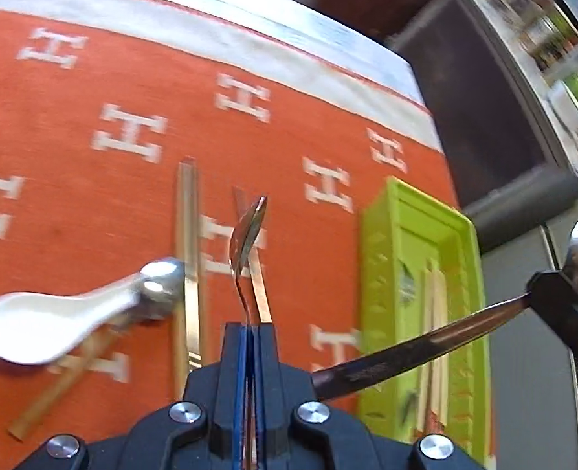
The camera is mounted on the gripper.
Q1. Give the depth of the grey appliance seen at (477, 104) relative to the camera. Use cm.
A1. That's 80.9 cm.

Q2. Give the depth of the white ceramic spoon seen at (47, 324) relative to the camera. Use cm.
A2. 18.0 cm, roughly.

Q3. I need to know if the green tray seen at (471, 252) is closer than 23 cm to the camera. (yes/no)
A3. No

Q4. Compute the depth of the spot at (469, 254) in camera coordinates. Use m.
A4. That's 0.366 m.

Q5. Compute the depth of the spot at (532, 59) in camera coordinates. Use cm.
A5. Its depth is about 85.2 cm.

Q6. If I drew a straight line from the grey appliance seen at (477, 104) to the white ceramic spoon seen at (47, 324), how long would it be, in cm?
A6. The distance is about 91.4 cm.

